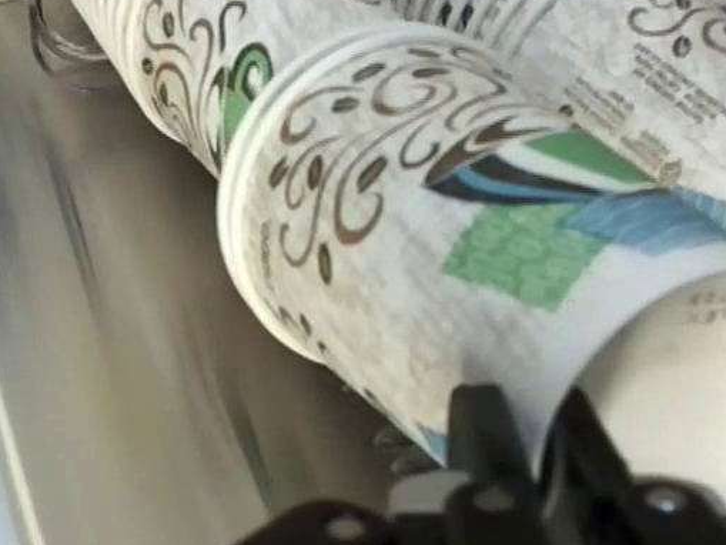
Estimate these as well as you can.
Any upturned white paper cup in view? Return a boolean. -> true
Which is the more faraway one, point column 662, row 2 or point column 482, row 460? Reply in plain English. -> Point column 662, row 2 lies farther out.
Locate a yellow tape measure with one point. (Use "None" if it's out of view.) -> None
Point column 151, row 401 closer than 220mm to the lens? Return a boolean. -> false
